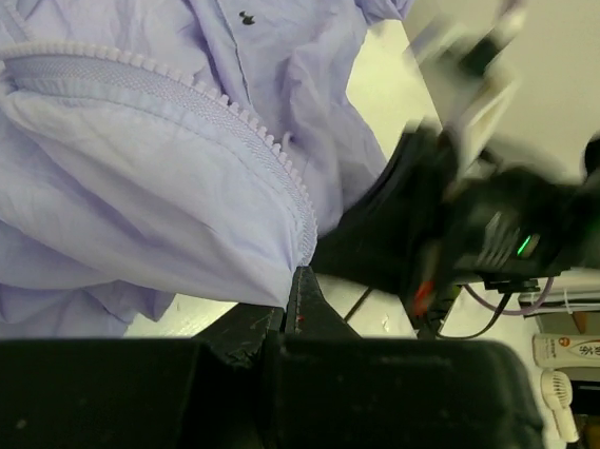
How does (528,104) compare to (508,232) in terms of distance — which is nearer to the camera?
(508,232)

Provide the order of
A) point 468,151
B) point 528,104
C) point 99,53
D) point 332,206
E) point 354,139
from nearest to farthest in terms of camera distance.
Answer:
1. point 99,53
2. point 468,151
3. point 332,206
4. point 354,139
5. point 528,104

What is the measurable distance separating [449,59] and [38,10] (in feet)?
0.753

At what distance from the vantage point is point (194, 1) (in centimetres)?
31.9

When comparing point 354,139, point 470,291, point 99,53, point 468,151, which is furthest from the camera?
point 470,291

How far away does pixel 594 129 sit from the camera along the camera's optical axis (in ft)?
1.986

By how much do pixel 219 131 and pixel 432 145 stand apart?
0.129m

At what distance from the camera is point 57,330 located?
0.209m

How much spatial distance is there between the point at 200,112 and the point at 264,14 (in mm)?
297

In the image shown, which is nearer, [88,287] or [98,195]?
[98,195]

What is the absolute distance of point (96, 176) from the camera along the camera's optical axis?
4.90 inches

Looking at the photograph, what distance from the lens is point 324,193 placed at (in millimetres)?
383

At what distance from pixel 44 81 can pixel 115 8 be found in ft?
0.633

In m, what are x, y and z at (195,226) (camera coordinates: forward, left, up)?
(0.127, 0.032, 0.000)

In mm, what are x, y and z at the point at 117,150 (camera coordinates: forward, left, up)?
(120, 53, 21)

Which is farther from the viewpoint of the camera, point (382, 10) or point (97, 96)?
point (382, 10)

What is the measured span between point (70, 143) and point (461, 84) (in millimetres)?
177

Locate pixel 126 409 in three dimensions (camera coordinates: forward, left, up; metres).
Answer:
(0.031, 0.013, -0.014)

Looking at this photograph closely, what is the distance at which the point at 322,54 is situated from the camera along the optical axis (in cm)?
39.8

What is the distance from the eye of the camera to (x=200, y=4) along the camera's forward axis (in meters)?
0.323

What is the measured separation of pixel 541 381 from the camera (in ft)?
2.522

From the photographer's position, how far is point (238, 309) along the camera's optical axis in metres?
0.099

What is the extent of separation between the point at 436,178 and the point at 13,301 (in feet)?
0.696
